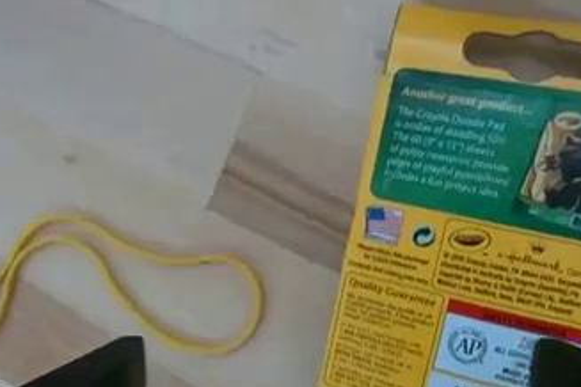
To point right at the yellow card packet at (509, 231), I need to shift 4.4 centimetres right and 1.3 centimetres up.
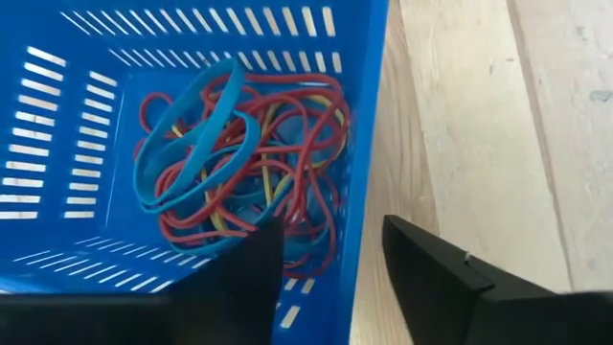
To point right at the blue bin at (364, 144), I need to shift 0.5 centimetres right and 3.5 centimetres up.
